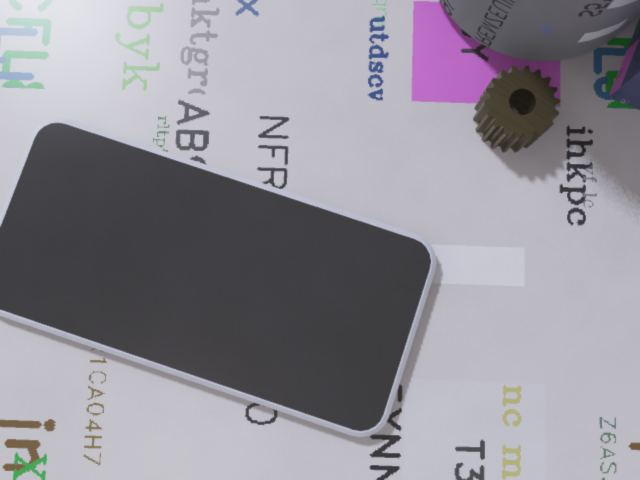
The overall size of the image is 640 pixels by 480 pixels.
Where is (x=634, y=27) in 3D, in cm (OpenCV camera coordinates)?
(11.1, -7.5, 28.0)

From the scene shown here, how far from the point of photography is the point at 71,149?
26.6 centimetres

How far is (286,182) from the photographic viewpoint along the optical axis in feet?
0.896

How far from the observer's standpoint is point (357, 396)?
0.841 feet

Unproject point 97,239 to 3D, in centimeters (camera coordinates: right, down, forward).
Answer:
(-7.4, 0.0, 26.3)

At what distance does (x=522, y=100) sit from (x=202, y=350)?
0.135 meters

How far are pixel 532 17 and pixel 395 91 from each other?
55 millimetres

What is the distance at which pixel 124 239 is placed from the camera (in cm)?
26.3

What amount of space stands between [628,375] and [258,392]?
0.123 meters

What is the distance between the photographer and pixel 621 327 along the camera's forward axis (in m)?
0.267

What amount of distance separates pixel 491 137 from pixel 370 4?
0.210 feet

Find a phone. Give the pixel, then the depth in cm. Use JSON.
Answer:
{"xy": [211, 276], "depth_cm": 26.1}

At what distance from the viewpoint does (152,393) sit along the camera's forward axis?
26.5 centimetres

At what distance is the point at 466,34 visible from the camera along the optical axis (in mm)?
280

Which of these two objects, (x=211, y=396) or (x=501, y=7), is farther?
(x=211, y=396)

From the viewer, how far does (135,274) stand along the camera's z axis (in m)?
0.261
